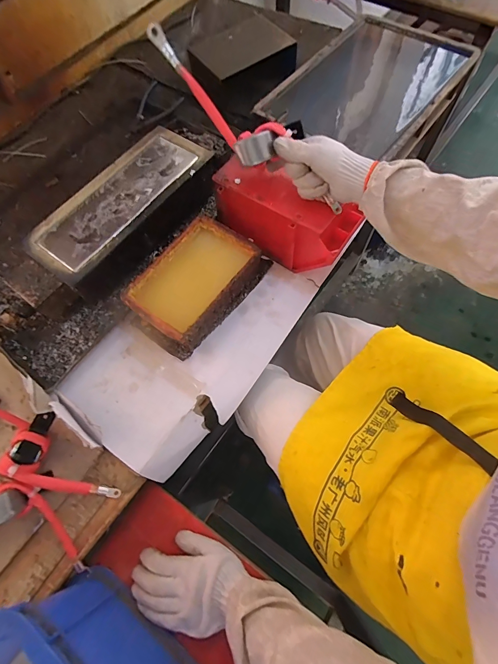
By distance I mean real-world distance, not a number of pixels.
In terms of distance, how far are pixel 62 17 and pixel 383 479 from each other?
1.198 m

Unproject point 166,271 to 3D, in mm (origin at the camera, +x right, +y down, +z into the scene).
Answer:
(-135, -98, 541)

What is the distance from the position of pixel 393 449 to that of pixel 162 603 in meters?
0.372

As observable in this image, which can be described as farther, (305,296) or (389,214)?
(305,296)

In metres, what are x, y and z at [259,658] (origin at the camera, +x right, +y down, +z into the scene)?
(0.011, 0.345, 0.350)

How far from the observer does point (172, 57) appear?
456mm

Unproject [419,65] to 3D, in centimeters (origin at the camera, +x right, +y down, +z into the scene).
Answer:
(39.4, -61.8, 76.9)

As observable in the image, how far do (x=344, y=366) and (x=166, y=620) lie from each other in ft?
1.462

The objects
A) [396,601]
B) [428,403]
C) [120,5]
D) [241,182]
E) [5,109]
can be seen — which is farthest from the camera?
[120,5]

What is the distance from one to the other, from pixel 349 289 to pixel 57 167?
3.764ft

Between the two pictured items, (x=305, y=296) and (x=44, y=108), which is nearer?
(x=305, y=296)

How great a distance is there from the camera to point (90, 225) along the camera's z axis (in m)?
0.547

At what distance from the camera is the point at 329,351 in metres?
0.622

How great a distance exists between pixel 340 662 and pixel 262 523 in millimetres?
752

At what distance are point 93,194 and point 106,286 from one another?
0.552ft

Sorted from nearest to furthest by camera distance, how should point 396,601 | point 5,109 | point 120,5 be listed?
point 396,601
point 5,109
point 120,5

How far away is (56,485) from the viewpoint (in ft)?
1.496

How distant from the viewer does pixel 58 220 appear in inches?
21.83

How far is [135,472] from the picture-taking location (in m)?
0.475

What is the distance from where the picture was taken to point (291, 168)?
0.462m

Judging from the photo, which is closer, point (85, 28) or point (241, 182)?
point (241, 182)

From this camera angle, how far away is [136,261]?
1.913 ft

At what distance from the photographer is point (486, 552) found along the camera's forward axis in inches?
9.41
